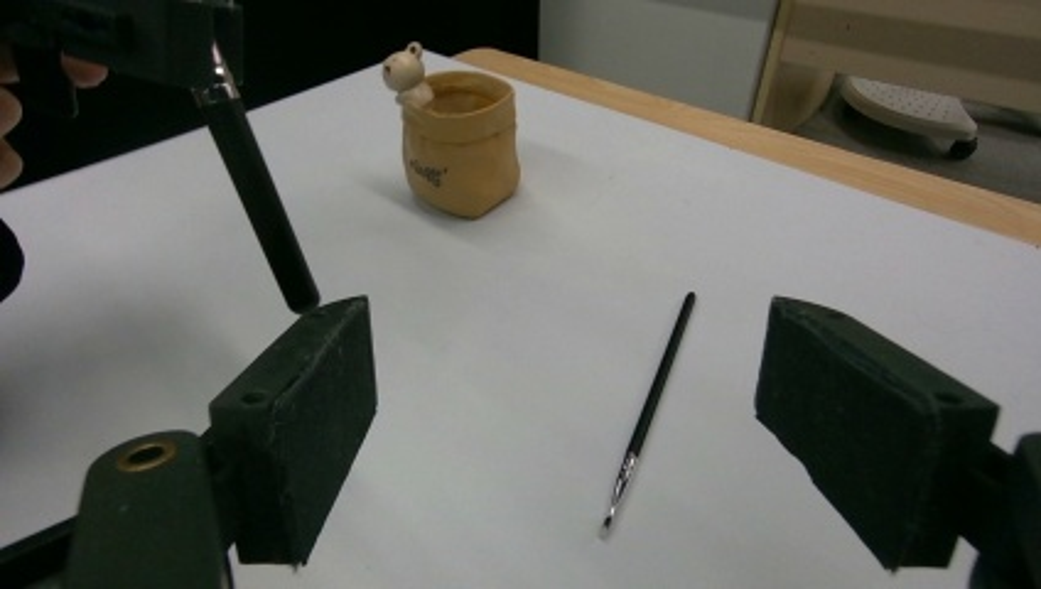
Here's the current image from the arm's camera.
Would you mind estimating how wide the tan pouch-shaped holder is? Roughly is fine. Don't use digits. seven centimetres
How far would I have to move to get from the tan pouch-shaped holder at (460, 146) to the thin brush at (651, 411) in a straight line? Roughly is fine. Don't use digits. twenty centimetres
